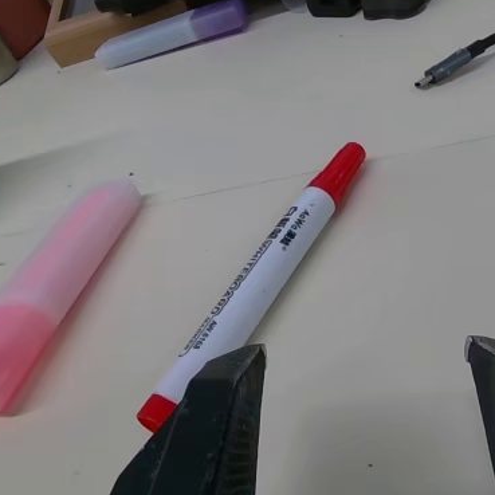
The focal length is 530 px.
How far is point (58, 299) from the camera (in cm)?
20.3
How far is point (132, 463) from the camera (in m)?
0.067
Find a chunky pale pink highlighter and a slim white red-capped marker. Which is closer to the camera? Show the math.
Chunky pale pink highlighter: at (31, 298), depth ~ 19.7 cm
Slim white red-capped marker: at (255, 285), depth ~ 17.2 cm
Depths: 17.2 < 19.7
Closer: slim white red-capped marker
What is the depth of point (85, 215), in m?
0.230
